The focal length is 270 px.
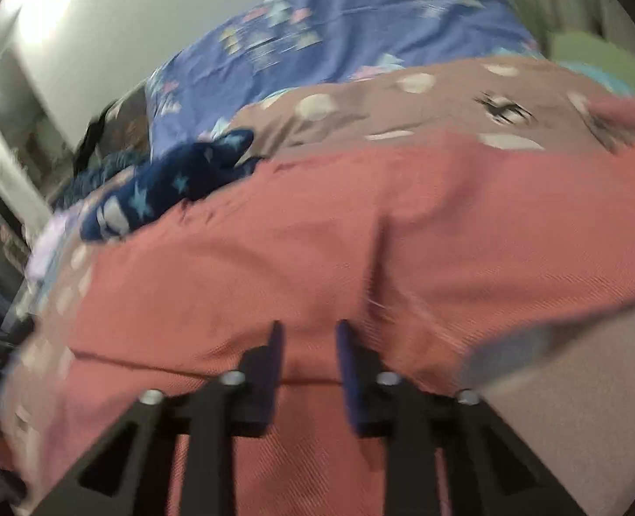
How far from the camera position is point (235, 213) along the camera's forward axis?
0.21m

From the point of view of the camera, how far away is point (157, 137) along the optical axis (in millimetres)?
839

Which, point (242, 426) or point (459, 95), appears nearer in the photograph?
point (242, 426)

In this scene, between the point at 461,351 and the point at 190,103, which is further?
the point at 190,103

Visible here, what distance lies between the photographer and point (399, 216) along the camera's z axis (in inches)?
5.26

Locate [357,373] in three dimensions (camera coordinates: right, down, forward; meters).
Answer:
(0.013, 0.038, 0.082)

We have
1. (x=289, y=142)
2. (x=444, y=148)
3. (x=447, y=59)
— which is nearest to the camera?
(x=444, y=148)

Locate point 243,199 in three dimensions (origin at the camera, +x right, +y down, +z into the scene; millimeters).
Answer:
(-65, -52, 226)

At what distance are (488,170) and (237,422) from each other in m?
0.17

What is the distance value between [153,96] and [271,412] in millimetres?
1239

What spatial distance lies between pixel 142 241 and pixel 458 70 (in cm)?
60.3

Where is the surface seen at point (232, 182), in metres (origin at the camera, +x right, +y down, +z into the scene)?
(-0.113, -0.101, 0.333)

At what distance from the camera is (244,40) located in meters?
0.68

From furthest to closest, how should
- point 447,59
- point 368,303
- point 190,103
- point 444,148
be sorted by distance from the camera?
point 190,103, point 447,59, point 444,148, point 368,303

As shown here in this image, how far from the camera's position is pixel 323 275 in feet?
0.44

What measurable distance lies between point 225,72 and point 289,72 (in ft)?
0.82

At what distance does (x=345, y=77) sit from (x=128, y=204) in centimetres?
69.2

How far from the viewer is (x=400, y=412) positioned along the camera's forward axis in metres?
0.06

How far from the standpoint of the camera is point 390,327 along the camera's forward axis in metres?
0.10

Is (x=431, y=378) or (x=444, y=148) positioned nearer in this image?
(x=431, y=378)

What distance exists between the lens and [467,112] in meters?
0.31

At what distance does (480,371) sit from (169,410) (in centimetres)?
10.5

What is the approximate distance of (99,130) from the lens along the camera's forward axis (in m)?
0.90
